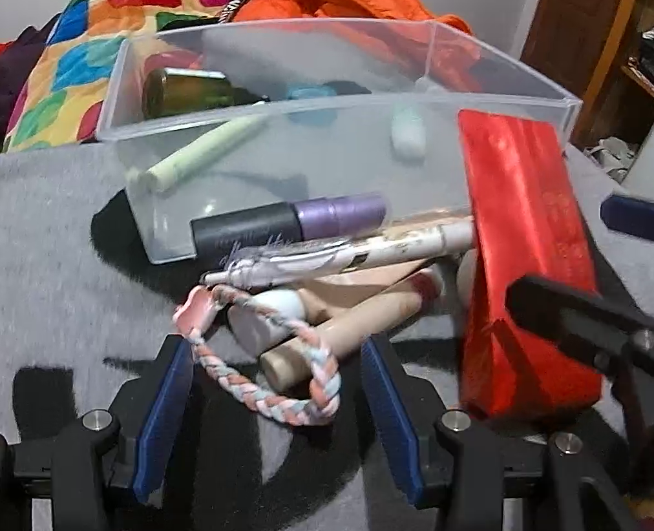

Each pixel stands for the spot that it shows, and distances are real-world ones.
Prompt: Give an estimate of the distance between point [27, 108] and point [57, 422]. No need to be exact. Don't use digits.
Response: Fifty-five centimetres

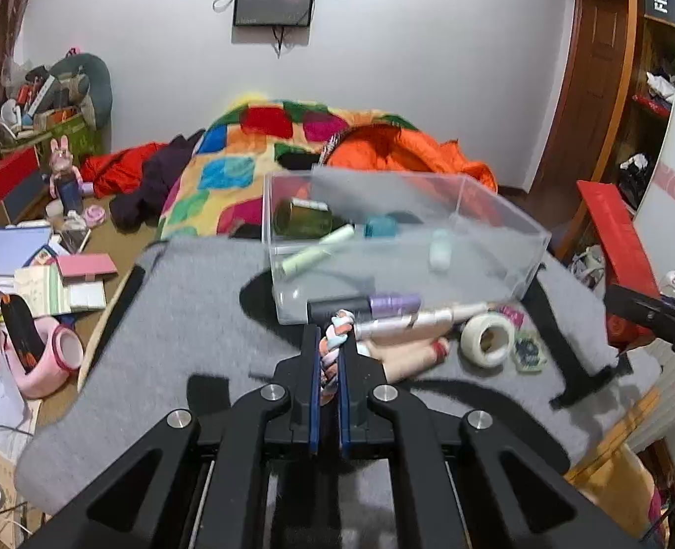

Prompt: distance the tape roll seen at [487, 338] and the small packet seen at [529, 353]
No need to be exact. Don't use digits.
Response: Four centimetres

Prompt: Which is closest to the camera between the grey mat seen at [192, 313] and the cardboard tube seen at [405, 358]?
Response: The cardboard tube

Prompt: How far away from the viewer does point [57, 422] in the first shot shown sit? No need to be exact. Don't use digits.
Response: Eleven centimetres

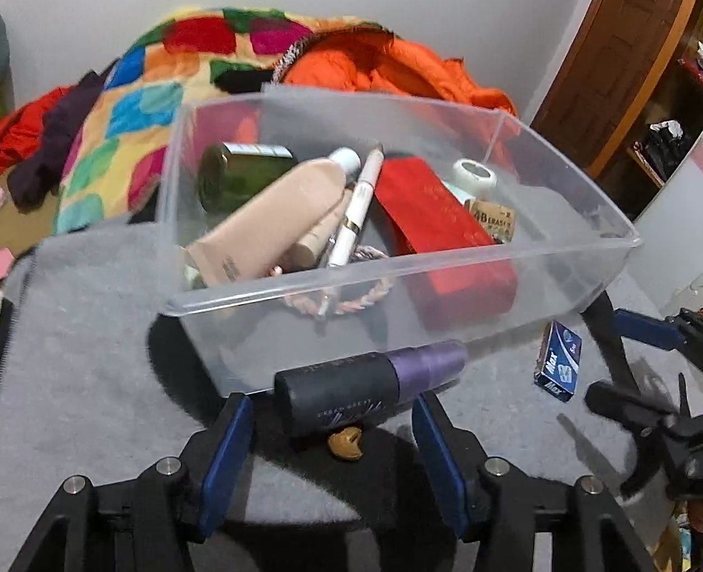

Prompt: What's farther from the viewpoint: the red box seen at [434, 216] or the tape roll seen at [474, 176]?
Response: The tape roll

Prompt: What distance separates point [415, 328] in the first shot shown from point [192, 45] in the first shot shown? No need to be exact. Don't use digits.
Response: Twenty-three centimetres

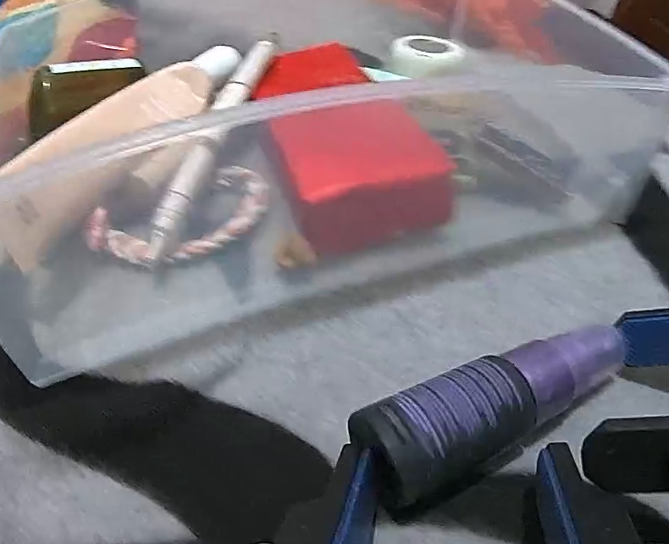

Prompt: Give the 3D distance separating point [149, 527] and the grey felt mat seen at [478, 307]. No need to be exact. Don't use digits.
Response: Thirteen centimetres

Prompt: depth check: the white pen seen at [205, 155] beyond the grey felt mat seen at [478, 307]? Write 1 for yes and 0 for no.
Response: 0

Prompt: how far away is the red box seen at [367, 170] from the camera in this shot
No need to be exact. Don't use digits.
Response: Fourteen centimetres

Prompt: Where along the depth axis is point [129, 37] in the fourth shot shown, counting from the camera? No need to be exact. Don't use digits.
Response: Twenty-two centimetres

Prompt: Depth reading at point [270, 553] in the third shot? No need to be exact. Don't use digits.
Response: Nine centimetres

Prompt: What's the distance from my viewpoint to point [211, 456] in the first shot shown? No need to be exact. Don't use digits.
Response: Twelve centimetres

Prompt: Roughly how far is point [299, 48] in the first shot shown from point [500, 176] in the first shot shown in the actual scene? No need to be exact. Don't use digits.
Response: Twenty centimetres

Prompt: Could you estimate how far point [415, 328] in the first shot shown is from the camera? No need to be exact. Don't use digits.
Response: Seventeen centimetres

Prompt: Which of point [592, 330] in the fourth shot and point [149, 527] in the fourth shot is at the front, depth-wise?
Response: Point [149, 527] in the fourth shot

